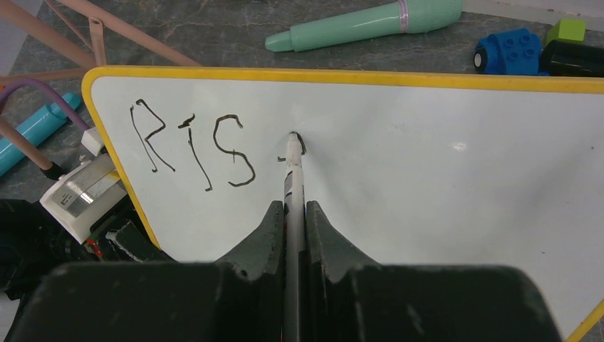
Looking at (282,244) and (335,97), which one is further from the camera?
(335,97)

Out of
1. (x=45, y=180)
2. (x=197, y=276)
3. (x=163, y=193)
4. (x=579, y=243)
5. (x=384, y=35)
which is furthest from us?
(x=45, y=180)

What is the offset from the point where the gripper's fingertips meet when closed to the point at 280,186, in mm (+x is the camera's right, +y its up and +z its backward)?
(-12, 8, -57)

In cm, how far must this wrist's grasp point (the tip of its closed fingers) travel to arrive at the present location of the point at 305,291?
5.9

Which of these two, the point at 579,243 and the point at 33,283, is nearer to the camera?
the point at 579,243

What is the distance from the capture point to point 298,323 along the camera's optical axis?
87 mm

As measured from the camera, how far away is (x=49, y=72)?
14.48 inches

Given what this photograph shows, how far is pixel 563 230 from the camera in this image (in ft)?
0.571

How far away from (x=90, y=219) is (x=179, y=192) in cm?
9.1

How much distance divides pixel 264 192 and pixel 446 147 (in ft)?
0.385

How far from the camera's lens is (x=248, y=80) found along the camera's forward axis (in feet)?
0.556

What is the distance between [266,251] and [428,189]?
0.419ft

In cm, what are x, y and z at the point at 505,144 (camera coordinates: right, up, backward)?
(10.4, 1.4, -15.5)

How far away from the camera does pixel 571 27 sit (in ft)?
1.113

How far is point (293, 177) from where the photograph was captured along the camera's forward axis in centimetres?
14.0

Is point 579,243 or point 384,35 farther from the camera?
point 384,35

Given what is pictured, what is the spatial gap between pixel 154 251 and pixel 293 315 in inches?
9.38

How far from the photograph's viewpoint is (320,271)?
0.070 metres

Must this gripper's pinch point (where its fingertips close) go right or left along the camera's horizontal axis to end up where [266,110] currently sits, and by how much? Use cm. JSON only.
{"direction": "left", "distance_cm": 1.9}

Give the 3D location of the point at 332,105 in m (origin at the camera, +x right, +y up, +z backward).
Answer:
(0.017, 0.036, -0.165)

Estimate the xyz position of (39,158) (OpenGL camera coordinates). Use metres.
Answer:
(-0.332, 0.017, -0.387)

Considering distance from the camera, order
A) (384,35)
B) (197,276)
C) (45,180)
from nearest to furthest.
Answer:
(197,276) → (384,35) → (45,180)

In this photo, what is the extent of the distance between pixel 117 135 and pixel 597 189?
29.1cm

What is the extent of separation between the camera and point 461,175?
17.0cm

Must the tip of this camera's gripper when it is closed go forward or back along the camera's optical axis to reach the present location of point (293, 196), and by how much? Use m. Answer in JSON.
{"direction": "back", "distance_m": 0.019}

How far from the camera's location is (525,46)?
33.0 cm

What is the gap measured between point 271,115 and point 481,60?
0.305 meters
